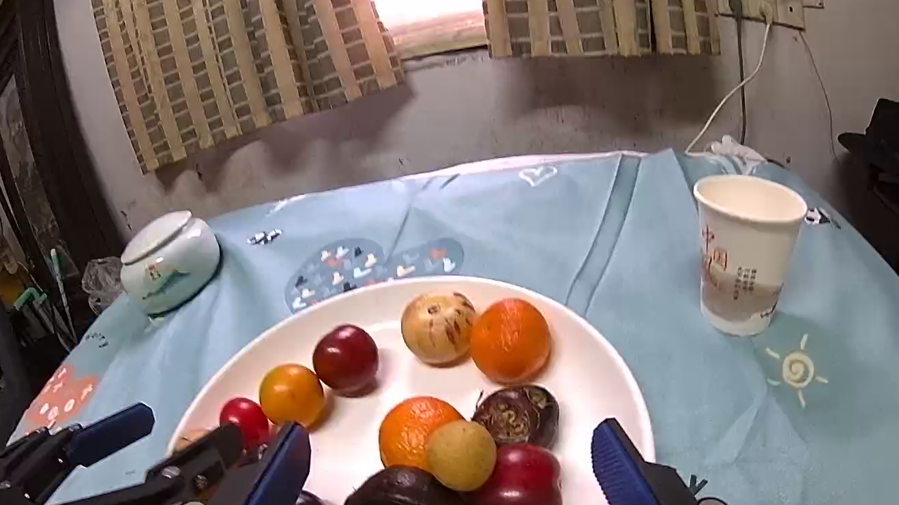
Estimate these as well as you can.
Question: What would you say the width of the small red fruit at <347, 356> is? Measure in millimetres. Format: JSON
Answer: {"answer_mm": 40}

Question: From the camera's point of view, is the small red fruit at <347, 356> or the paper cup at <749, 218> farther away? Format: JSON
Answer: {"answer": "small red fruit"}

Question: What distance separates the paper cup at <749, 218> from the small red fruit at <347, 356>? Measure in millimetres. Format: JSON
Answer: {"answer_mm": 231}

